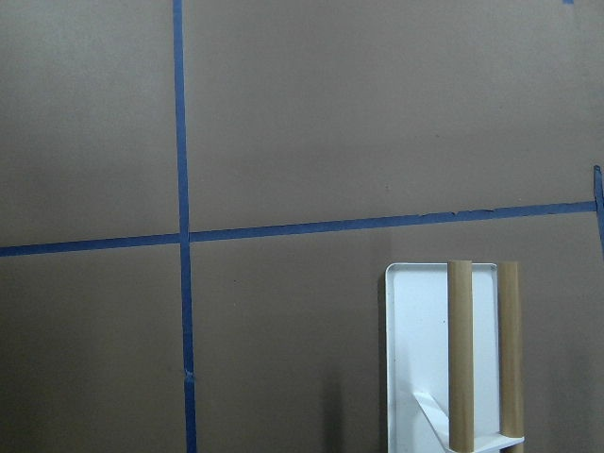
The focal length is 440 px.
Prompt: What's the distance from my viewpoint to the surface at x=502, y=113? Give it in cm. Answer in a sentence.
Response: I'd estimate 42.9 cm.

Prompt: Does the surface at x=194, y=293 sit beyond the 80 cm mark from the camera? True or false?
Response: False.

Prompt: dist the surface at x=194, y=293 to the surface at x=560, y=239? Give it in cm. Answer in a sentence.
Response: That's roughly 35.2 cm.

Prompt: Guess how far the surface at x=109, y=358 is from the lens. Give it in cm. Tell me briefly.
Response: 43.3 cm, roughly.

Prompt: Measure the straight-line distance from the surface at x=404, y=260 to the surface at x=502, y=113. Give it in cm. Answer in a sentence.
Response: It comes to 17.3 cm.

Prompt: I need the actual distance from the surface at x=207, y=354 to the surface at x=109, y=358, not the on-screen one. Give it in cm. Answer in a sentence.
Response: The distance is about 9.9 cm.

